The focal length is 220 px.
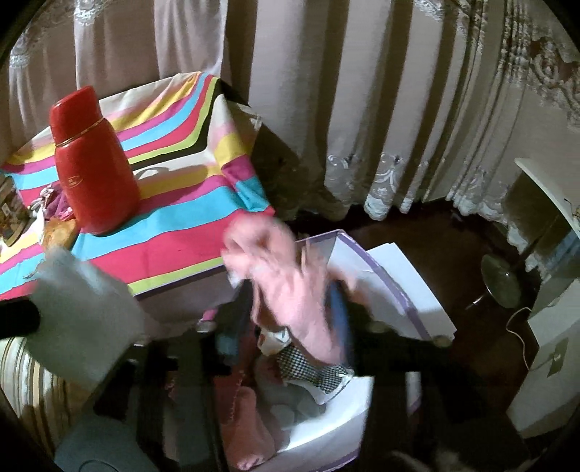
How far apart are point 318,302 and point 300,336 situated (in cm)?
2.1

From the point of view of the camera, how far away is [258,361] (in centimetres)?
23.2

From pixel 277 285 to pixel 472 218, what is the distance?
195.1 centimetres

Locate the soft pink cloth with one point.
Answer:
(290, 276)

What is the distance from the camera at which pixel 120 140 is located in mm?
499

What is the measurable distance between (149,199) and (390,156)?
2.898 feet

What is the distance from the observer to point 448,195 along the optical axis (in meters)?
1.295

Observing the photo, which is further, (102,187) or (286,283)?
(102,187)

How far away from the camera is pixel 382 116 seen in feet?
2.386

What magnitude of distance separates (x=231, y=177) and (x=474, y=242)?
5.684 ft

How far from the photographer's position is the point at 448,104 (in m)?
0.681

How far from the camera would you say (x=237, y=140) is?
362 mm

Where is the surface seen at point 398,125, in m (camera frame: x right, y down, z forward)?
(0.416, -0.397, 0.741)

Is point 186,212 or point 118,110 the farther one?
point 118,110

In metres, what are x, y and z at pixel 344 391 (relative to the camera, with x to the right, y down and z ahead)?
(0.070, 0.225, 0.239)

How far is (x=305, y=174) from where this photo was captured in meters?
0.843

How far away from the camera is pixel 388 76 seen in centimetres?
59.2

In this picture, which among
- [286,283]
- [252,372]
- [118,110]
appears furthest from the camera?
[118,110]
